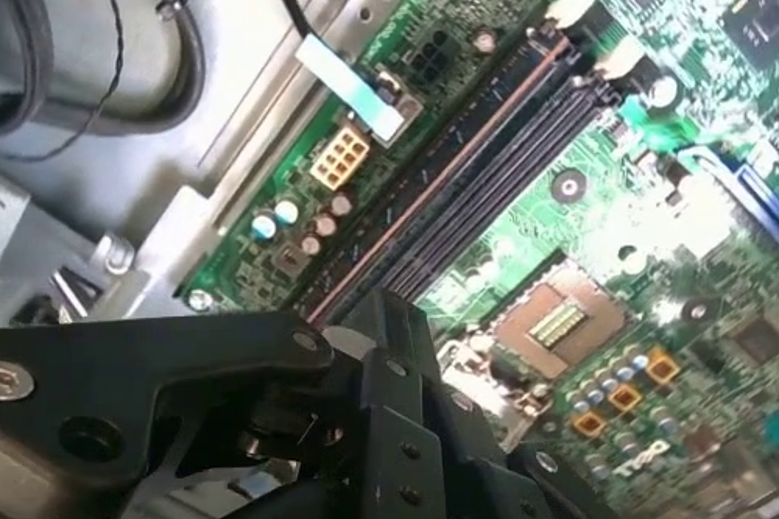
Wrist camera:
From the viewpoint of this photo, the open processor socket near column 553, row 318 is 24 cm away.
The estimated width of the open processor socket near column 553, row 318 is 4 cm.
